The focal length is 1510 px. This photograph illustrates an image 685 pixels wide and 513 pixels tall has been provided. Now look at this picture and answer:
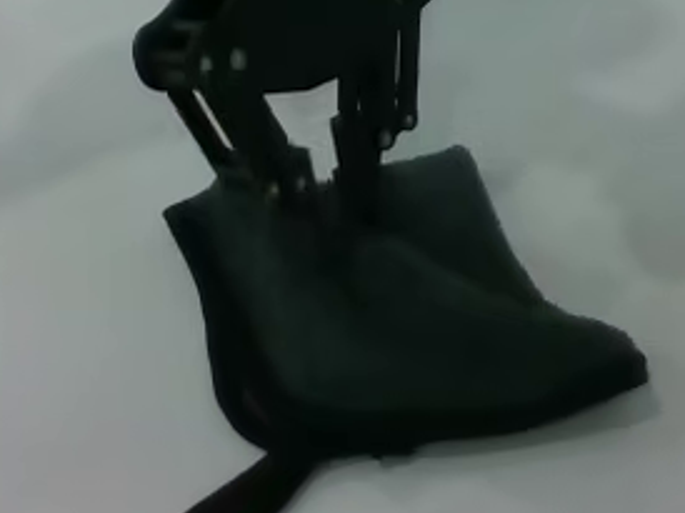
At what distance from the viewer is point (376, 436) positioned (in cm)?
40.4

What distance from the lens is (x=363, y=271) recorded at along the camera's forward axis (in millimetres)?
431

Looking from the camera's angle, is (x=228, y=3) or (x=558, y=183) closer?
(x=228, y=3)

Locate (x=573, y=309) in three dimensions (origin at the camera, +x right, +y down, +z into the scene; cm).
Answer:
(6.7, 1.5, 43.4)

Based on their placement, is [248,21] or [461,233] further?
[461,233]

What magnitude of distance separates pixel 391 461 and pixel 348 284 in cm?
5.4

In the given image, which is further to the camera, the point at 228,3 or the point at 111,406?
the point at 111,406

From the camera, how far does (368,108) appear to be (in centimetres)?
42.0

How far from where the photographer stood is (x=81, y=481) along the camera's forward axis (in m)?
0.414

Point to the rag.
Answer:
(418,326)

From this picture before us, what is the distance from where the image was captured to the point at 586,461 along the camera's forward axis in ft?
1.302

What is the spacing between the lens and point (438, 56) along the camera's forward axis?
1.721 ft

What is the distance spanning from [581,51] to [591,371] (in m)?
0.153

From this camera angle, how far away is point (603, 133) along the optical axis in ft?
1.589

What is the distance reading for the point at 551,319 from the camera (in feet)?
1.338

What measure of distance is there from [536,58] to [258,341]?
0.155m

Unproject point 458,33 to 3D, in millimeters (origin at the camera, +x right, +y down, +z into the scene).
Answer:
(41, -79, 531)

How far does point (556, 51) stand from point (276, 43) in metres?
0.163
